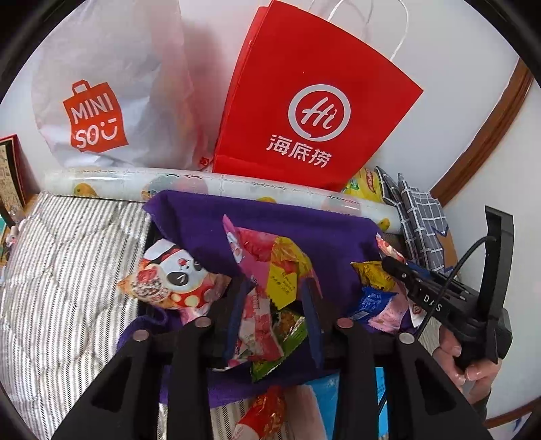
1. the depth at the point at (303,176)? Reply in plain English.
The depth at the point at (303,176) is 31.8 cm.
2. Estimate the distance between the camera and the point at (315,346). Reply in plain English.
The point at (315,346) lies at roughly 7.0 cm from the camera.
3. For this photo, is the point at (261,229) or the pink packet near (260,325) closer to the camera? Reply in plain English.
For the point at (261,229) versus the pink packet near (260,325), closer to the camera is the pink packet near (260,325).
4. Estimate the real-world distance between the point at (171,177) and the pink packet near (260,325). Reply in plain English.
Measured point to point, the point at (171,177) and the pink packet near (260,325) are 18.9 cm apart.
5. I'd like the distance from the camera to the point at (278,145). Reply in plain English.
The z-distance from the camera to the point at (278,145) is 27.3 cm.
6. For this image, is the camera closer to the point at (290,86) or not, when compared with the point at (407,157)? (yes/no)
Yes
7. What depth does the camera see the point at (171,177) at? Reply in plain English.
From the lens, the point at (171,177) is about 21.9 cm away.
